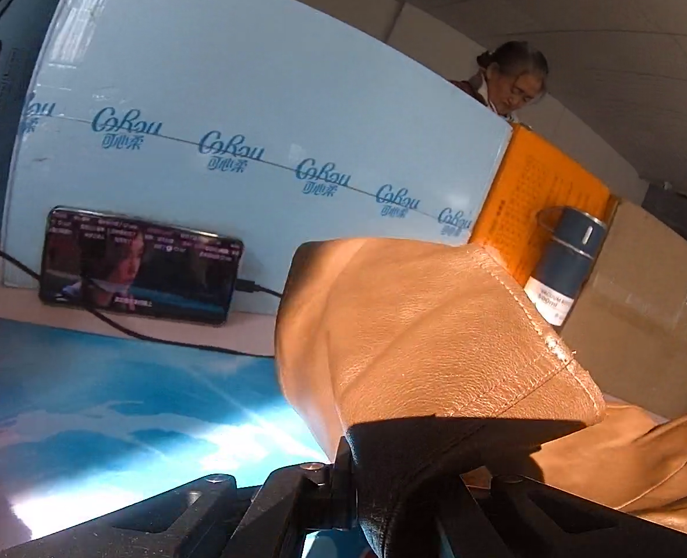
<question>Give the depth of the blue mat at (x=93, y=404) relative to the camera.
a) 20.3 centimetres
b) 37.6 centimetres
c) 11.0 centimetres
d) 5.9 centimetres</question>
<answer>a</answer>
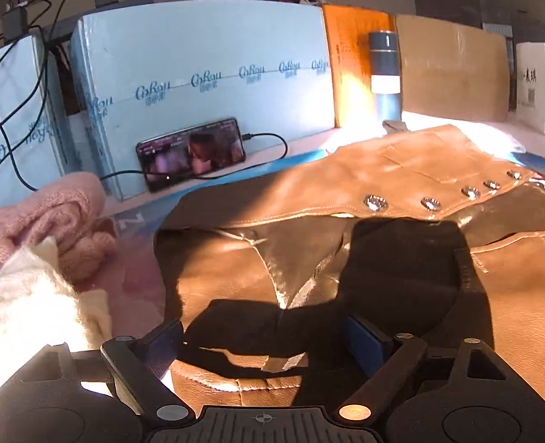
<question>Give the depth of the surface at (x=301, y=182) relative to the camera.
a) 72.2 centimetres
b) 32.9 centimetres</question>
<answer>b</answer>
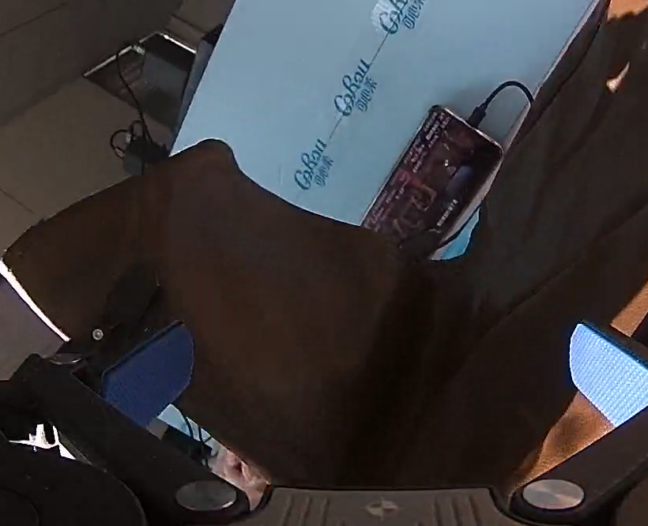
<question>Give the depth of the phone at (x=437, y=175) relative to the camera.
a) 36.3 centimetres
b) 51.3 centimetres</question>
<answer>b</answer>
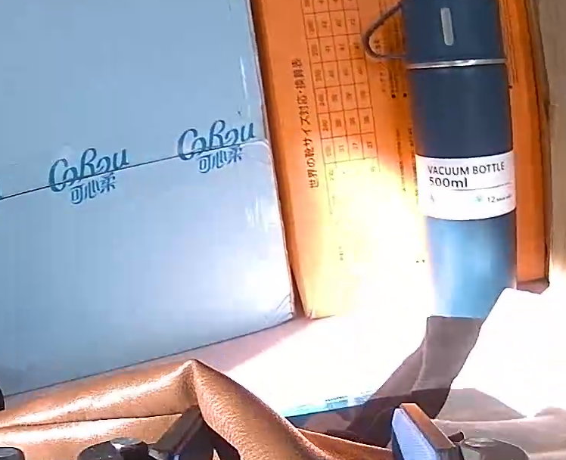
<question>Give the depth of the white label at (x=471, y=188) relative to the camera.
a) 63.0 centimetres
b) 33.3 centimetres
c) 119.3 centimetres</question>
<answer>b</answer>
